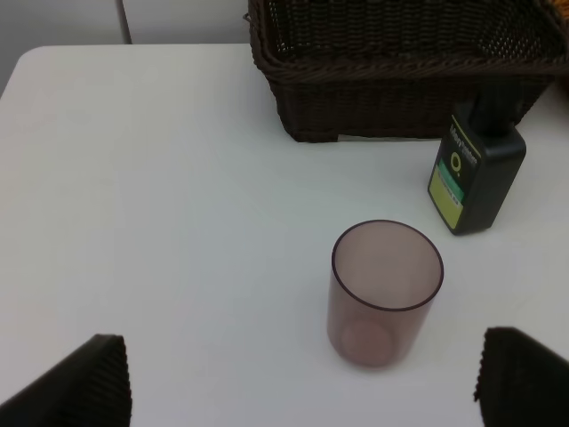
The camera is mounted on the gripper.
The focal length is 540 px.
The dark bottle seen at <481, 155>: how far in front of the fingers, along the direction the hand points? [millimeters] 276
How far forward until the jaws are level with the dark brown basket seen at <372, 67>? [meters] 0.365
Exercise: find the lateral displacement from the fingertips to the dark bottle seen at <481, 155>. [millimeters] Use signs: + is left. -137
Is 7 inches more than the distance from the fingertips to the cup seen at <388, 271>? No.
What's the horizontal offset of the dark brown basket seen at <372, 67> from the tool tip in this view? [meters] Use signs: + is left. -0.068
